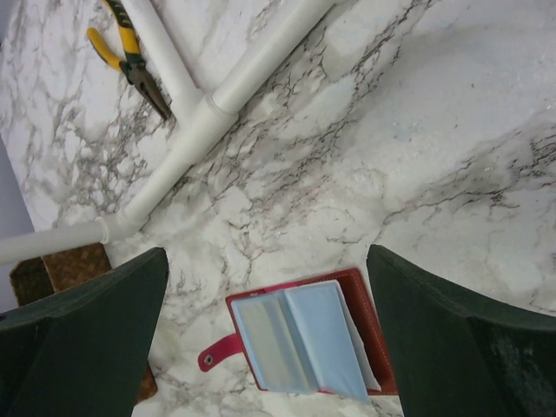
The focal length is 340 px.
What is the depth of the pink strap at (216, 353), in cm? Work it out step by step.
Actual size ≈ 4.7 cm
Opposite edges: (198, 364), (239, 340)
Size in pixels = √((239 − 198)² + (364 − 340)²) = 48 px
Depth = focal length × actual size / size in pixels = 340 × 4.7 / 48 = 33.3 cm
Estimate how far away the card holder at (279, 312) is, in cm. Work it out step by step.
Actual size ≈ 10.0 cm
Opposite edges: (277, 285), (301, 392)
Size in pixels = √((301 − 277)² + (392 − 285)²) = 110 px
Depth = focal length × actual size / size in pixels = 340 × 10.0 / 110 = 30.9 cm
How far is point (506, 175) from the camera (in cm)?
19.6
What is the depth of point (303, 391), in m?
0.31
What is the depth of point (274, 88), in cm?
27.8
